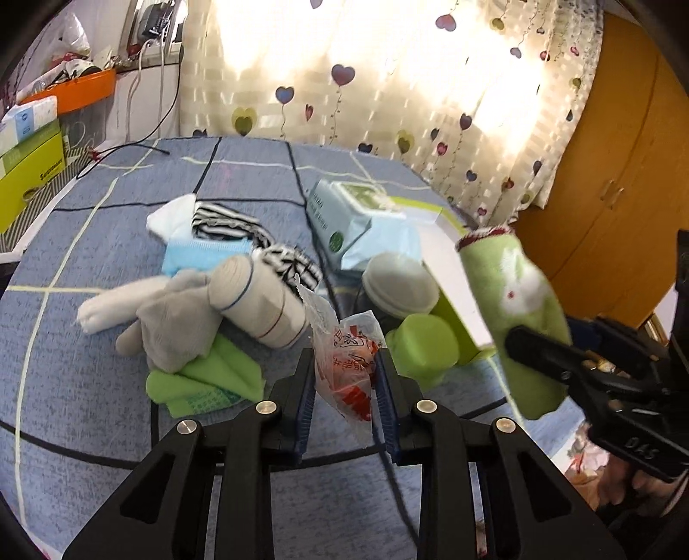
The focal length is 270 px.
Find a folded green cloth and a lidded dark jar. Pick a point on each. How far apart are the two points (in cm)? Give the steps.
Folded green cloth: at (207, 384), depth ≈ 16.1 cm
Lidded dark jar: at (398, 284), depth ≈ 22.2 cm
Offset across the image ≈ 16.0 cm
Depth offset = 22.2 - 16.1 = 6.1 cm
Straight-line distance = √(offset across the image² + depth offset²) = √(16.0² + 6.1²) = 17.1 cm
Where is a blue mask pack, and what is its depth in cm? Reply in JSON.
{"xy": [203, 252], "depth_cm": 20.6}
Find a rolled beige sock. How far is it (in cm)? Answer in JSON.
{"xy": [259, 297], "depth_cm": 16.3}
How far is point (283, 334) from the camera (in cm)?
19.0
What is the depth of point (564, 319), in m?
0.117
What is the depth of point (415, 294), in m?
0.220
